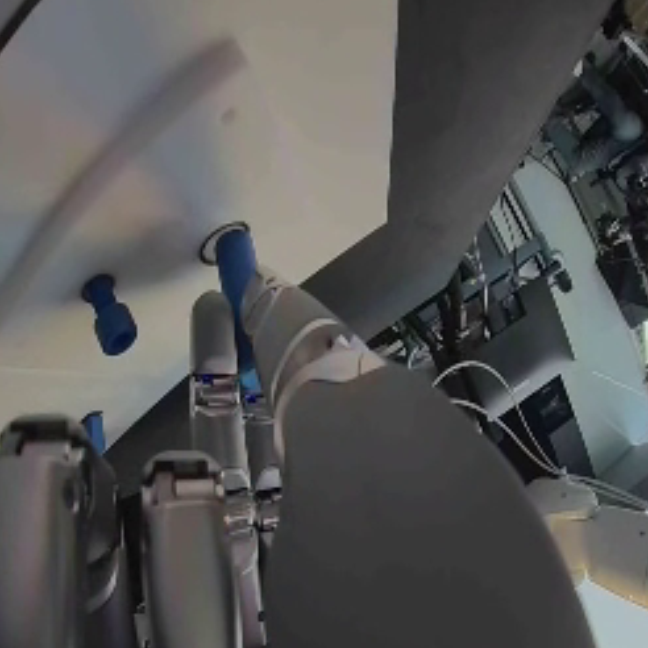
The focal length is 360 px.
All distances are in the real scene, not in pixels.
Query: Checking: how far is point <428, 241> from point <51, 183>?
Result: 0.333 m
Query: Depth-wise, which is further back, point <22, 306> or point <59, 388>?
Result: point <59, 388>
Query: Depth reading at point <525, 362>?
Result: 1.374 m
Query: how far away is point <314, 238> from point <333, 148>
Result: 0.061 m
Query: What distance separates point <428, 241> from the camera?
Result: 0.358 m
